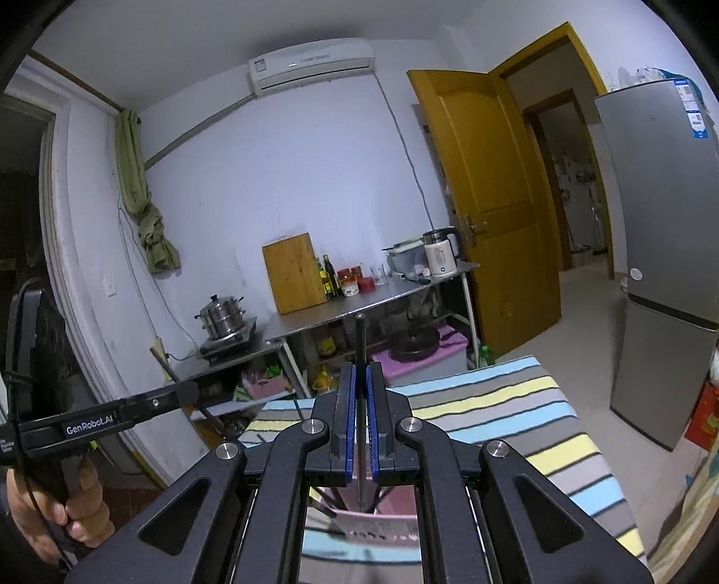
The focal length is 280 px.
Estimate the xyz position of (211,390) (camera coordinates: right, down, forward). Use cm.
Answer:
(-84.3, 51.5, 138.4)

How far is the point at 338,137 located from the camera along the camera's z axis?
1564 mm

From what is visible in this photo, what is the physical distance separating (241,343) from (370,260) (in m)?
0.940

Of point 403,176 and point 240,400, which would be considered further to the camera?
point 403,176

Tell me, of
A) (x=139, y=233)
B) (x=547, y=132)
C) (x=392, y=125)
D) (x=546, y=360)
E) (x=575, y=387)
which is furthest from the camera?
(x=547, y=132)

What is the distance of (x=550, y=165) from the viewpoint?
7.738ft

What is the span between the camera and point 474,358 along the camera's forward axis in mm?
1545

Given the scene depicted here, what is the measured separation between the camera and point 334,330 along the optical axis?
5.507 ft

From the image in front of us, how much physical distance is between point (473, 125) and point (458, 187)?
1.512 feet

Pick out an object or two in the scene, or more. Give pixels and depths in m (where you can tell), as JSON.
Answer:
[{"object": "pink holder", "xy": [382, 526], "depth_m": 0.244}, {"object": "single dark chopstick", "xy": [360, 360]}]

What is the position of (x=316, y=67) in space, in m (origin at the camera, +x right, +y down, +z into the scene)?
(-0.266, -1.519, 1.297)

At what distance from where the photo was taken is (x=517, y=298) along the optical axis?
5.359 ft

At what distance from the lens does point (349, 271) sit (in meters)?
1.705

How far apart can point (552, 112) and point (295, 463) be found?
3.660 metres

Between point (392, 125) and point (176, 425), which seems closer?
point (176, 425)

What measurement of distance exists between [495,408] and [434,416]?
12.5 centimetres

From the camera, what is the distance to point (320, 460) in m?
0.068

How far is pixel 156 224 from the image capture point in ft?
4.349
